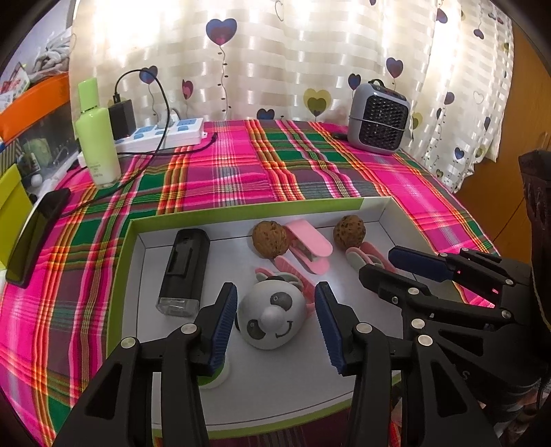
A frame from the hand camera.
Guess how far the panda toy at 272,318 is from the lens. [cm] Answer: The panda toy at 272,318 sits about 11.3 centimetres away.
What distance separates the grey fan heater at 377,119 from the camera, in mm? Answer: Maybe 304 millimetres.
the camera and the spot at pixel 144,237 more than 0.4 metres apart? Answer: no
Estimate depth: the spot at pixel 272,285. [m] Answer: Estimated at 0.127 metres.
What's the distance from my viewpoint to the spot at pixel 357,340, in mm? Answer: About 70 millimetres from the camera.
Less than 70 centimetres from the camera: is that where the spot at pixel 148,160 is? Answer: yes
